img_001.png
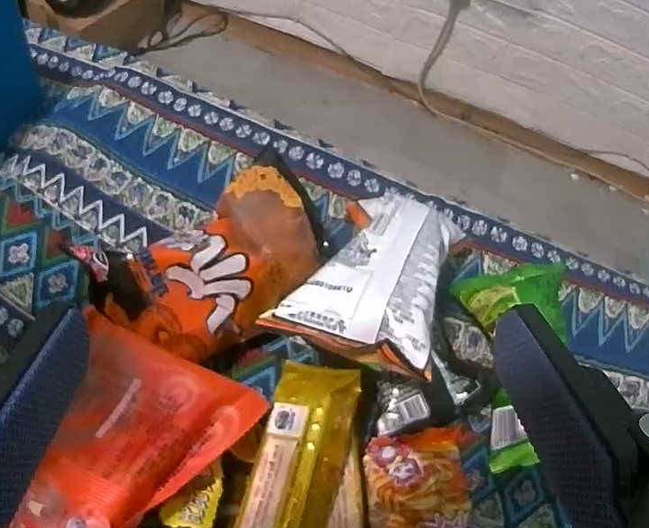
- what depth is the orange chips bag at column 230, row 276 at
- 290 mm.
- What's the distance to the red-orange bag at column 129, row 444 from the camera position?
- Looks like 234 mm.
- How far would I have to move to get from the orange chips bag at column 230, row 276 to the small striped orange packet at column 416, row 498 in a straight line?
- Approximately 151 mm.
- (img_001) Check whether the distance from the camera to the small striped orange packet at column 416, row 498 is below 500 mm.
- yes
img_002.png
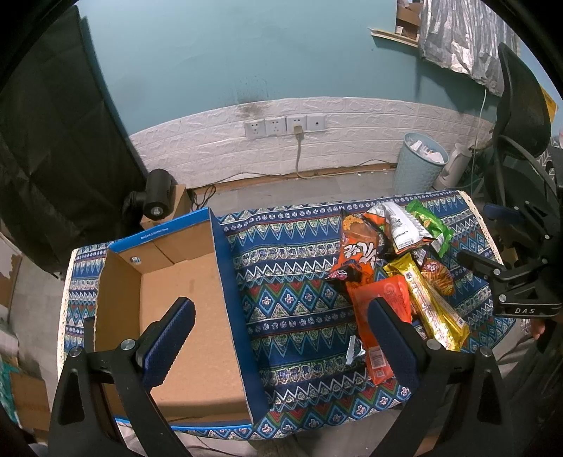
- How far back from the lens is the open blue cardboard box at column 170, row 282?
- Maybe 383 mm.
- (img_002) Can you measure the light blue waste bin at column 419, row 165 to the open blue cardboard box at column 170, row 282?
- It comes to 979 mm.
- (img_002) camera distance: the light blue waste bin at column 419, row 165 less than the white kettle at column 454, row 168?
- yes
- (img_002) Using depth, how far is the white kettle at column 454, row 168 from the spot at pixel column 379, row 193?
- Looks like 526 mm.
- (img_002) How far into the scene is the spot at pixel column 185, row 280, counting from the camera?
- Around 384 mm.
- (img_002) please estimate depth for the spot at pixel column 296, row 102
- Roughly 728 mm.
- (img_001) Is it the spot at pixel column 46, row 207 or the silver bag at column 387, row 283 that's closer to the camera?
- That would be the silver bag at column 387, row 283.
